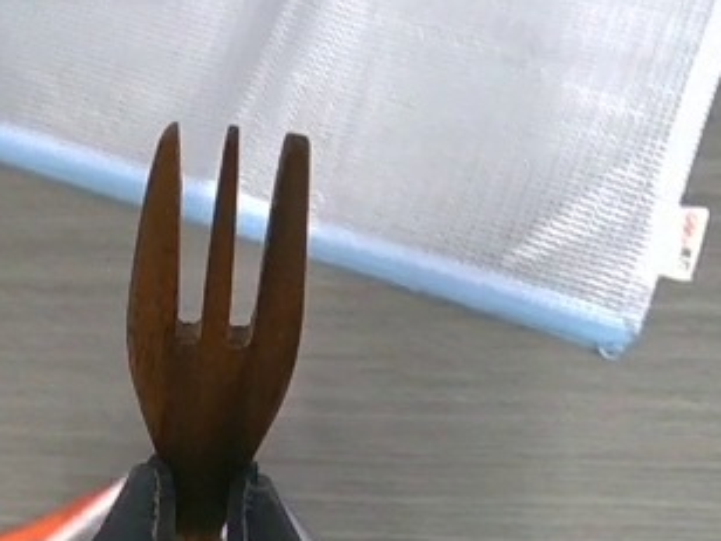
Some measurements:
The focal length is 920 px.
**What's farther from the viewpoint: the spot at (143, 532) or the spot at (324, 195)?**
The spot at (324, 195).

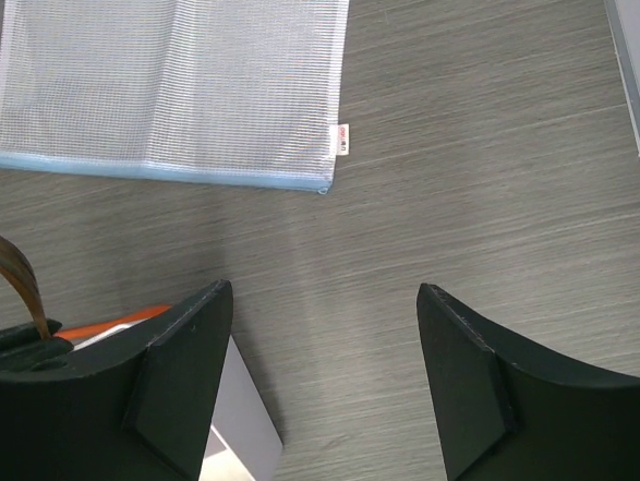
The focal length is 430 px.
**What's farther from the viewpoint: the spot at (38, 309) or the spot at (162, 436)?**
The spot at (38, 309).

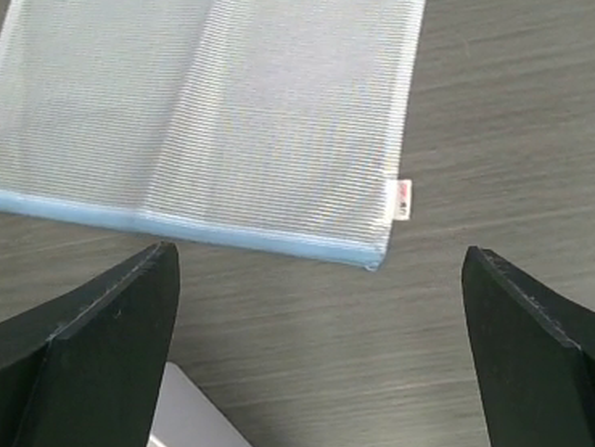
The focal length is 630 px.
**What's farther from the viewpoint: the spot at (12, 168) or the spot at (367, 362)?**
The spot at (12, 168).

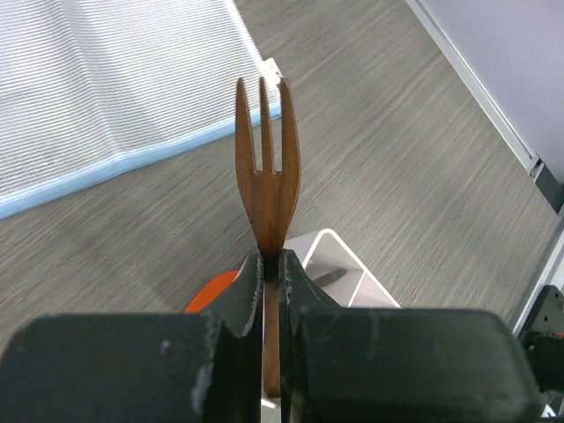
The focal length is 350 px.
**What's farther from the viewpoint: the spot at (456, 40) or the spot at (271, 96)?**
The spot at (456, 40).

